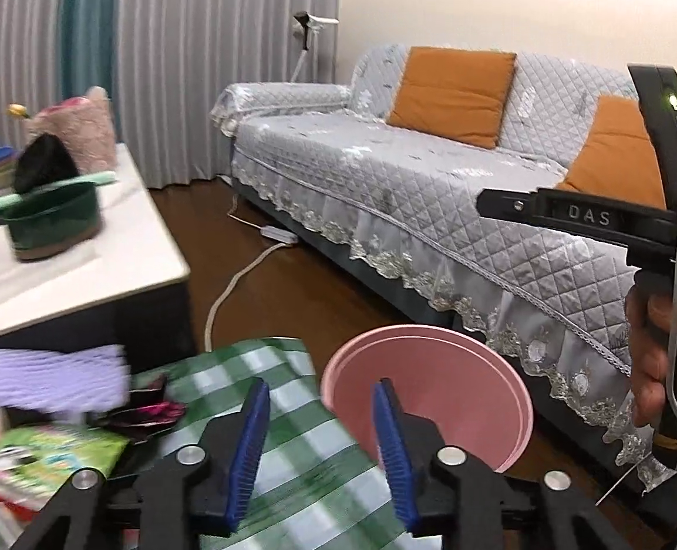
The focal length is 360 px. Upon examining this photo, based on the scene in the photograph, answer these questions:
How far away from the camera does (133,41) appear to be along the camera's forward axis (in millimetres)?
1450

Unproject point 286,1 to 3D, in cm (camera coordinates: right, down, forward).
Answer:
(-30.3, -175.3, 180.2)

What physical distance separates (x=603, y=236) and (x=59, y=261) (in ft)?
1.500

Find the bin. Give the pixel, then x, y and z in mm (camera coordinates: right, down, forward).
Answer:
[447,384], at (162, 159, 500)

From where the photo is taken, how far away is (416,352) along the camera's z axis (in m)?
0.497

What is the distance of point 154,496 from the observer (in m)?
0.056

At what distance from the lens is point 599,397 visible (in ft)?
1.546

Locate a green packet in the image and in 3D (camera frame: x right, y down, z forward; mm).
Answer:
[52,454], at (-191, 117, 162)

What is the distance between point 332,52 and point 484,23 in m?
1.223

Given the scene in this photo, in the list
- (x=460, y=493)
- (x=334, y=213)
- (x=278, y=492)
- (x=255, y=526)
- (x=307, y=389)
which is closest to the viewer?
(x=460, y=493)

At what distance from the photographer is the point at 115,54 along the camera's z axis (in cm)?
141.4

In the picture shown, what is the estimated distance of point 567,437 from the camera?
0.606 m

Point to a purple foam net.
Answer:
[52,377]

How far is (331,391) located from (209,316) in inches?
25.21

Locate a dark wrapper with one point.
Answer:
[141,414]

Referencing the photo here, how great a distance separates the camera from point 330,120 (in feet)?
4.928

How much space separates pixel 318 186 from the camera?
3.482 ft

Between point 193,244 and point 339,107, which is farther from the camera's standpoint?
point 339,107

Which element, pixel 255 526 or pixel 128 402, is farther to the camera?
pixel 128 402

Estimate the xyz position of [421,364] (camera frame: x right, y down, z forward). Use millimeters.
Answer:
(122, 128, 503)

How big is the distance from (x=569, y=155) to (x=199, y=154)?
194.4 cm
